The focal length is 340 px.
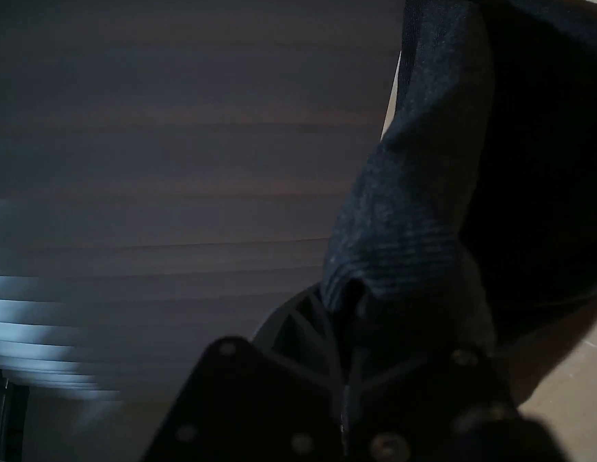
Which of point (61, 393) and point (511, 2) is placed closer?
point (511, 2)

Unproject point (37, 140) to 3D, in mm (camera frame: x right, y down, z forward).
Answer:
(-725, -234, 860)

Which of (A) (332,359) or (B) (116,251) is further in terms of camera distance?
(B) (116,251)

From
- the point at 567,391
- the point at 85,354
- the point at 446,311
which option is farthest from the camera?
the point at 85,354

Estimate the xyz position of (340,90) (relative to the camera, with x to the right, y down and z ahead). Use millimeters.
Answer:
(102, -364, 824)

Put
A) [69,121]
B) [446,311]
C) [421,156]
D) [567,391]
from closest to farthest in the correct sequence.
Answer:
1. [446,311]
2. [421,156]
3. [567,391]
4. [69,121]

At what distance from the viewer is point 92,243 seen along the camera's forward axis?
3.864ft

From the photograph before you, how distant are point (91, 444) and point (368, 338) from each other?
117.43 inches

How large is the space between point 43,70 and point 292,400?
985 mm

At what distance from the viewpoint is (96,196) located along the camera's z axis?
102.8 cm

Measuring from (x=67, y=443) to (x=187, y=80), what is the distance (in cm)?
272.0

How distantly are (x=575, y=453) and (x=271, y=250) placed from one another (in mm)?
1189

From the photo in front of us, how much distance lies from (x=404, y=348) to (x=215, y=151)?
3.061 feet

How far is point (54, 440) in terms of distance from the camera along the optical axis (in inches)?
85.08

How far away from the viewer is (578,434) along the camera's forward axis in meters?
0.126

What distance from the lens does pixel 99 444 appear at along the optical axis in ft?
7.265

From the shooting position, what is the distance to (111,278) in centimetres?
132.3

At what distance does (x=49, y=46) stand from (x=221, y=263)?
879 mm

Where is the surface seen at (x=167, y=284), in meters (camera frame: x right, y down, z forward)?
(-0.528, 0.216, 1.379)

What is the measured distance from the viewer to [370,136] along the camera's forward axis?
3.086ft

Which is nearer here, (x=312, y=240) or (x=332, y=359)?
(x=332, y=359)

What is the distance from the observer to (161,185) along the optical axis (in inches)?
39.99

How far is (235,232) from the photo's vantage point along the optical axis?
47.09 inches
